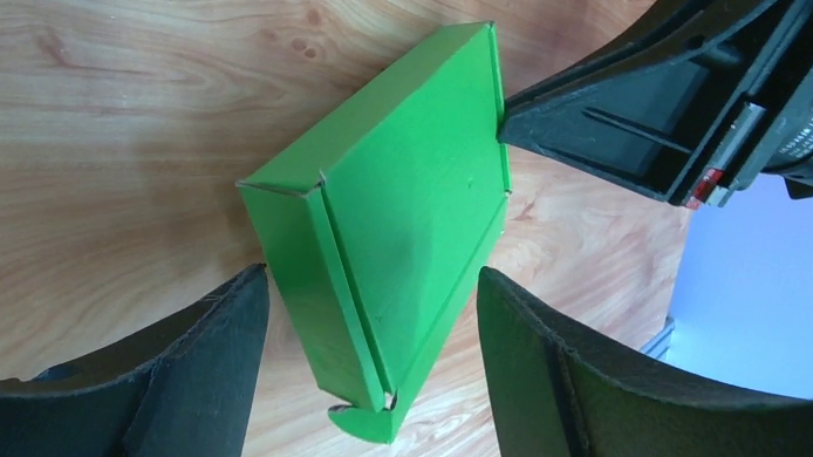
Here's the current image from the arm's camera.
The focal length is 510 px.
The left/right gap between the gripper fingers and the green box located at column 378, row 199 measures 2 mm to the right.
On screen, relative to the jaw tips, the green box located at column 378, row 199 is higher.
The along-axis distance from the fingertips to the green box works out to 11 mm.
